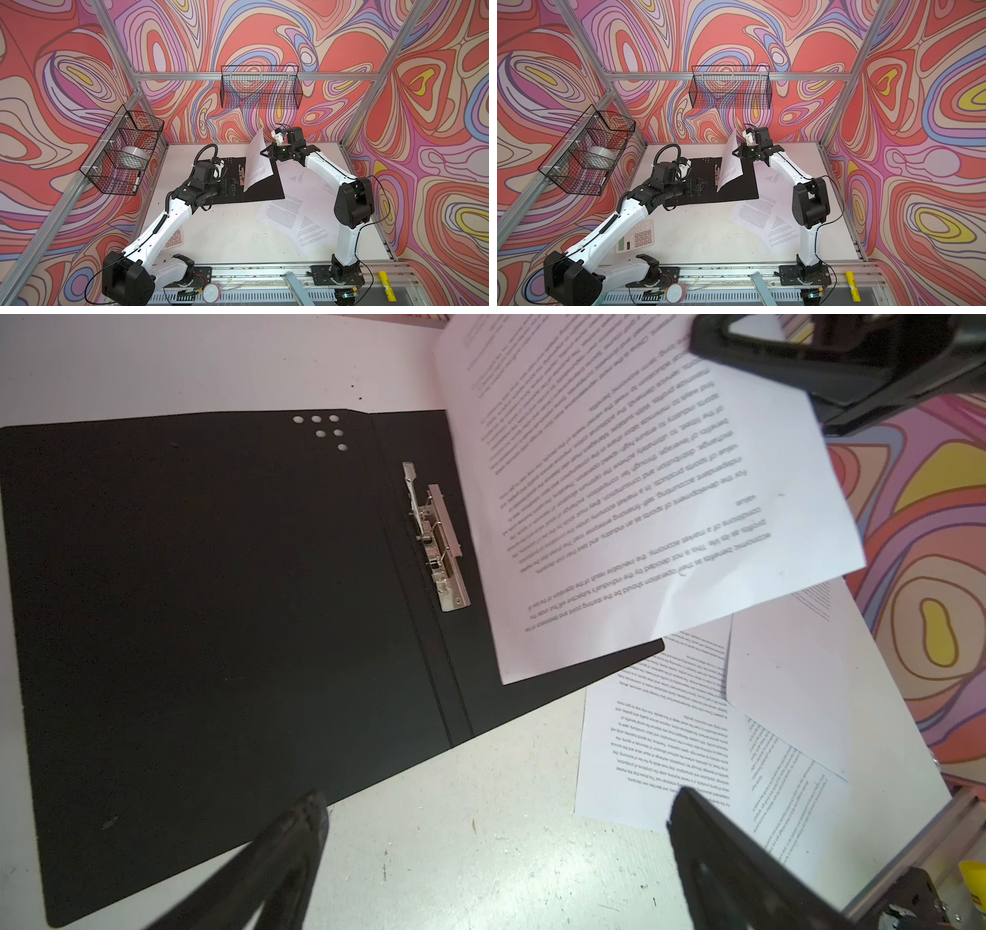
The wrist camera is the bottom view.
Query: Distance of the metal clip seen at (439, 545) from the gripper fingertips? Report lengths in millimeters. Answer in a sentence.
Result: The separation between the fingertips and the metal clip seen at (439, 545) measures 258 mm.
